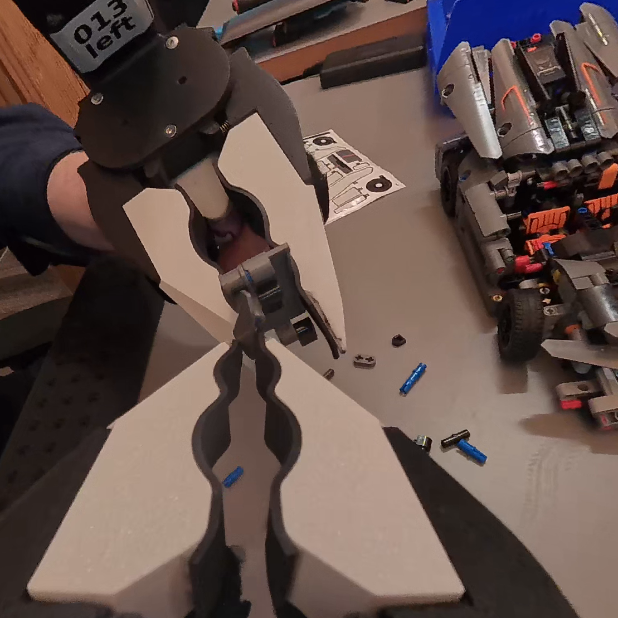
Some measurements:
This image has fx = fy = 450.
By what amount is the spot at pixel x=103, y=183 deeper than the grey connector at pixel x=253, y=290?
3.6 cm
If I'm looking through this camera, how far away is the spot at pixel x=233, y=11?
98.0 cm
the camera and the spot at pixel x=528, y=275 more than 75 cm apart?
no
Am I right that the spot at pixel x=588, y=194 is closer to the camera than the spot at pixel x=498, y=397, or not?
no
